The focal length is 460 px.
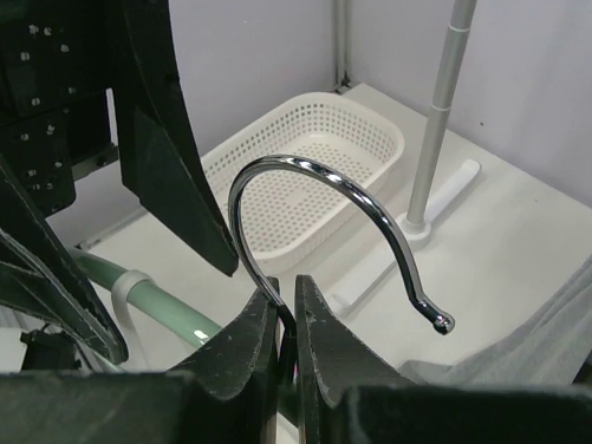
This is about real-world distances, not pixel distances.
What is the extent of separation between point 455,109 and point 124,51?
78.3 cm

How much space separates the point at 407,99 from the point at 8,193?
2.909 feet

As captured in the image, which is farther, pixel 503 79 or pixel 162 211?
pixel 503 79

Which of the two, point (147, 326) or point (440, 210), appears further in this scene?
point (440, 210)

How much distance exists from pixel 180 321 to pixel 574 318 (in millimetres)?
371

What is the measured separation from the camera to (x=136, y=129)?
194mm

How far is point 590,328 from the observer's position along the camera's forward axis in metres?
0.334

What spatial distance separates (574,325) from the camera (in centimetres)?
39.0

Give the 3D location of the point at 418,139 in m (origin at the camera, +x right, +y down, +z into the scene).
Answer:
(0.231, -0.155, 0.869)

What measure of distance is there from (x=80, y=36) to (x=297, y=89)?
2.759 ft

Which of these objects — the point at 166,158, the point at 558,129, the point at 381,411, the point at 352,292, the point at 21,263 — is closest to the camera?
the point at 381,411

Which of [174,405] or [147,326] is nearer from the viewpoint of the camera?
[174,405]

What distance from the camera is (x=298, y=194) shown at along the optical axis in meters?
0.794

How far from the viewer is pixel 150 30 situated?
0.174 metres

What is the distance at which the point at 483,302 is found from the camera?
645 mm

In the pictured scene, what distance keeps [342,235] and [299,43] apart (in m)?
0.419

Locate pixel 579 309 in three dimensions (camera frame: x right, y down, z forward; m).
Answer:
(0.243, 0.076, 0.392)

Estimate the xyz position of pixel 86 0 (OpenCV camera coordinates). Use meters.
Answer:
(-0.076, -0.081, 0.167)

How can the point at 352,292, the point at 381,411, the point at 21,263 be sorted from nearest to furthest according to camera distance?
the point at 381,411
the point at 21,263
the point at 352,292

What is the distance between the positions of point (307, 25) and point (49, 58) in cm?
80.6

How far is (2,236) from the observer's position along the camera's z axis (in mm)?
147

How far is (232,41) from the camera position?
809 millimetres

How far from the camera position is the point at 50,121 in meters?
0.181
